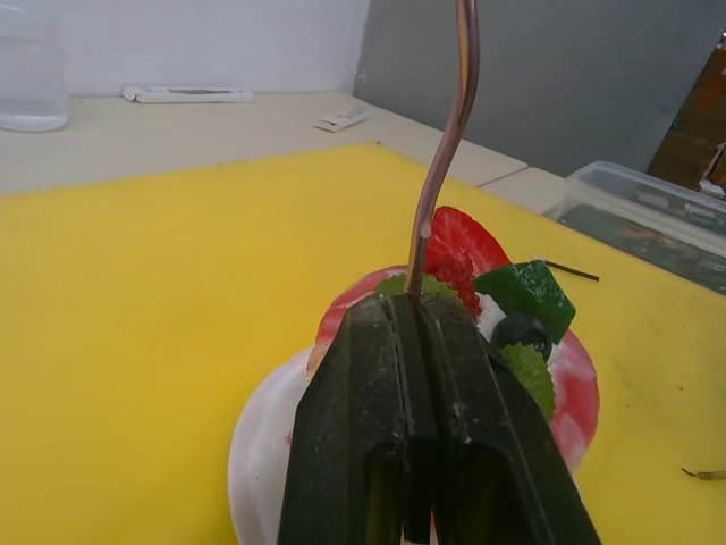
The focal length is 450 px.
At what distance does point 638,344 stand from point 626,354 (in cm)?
1.7

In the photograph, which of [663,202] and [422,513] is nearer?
[422,513]

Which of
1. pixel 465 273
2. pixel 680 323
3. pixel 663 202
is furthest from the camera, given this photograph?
pixel 663 202

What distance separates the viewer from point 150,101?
1.803 ft

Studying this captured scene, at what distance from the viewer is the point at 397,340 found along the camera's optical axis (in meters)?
0.072

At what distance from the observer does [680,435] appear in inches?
8.09

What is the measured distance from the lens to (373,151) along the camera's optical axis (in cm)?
50.2

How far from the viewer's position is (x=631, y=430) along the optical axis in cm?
20.2

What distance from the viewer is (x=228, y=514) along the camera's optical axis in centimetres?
13.8

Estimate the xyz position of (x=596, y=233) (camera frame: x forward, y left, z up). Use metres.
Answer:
(0.419, -0.220, 0.038)

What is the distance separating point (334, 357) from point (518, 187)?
497 mm

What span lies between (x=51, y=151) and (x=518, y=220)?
398mm

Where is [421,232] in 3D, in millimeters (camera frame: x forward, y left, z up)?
(99, -13, 9)

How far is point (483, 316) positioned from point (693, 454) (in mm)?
156

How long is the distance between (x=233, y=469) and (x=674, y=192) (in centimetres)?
53.5

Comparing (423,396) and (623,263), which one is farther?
(623,263)

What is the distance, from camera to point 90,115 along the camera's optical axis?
0.461m

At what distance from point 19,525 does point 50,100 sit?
0.423 meters

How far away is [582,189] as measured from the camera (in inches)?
16.38

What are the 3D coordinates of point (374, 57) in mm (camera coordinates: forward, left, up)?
(847, -25, 409)

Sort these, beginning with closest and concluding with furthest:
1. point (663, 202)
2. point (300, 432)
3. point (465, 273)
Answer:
point (300, 432)
point (465, 273)
point (663, 202)

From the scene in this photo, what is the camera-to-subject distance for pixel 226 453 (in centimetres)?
15.6
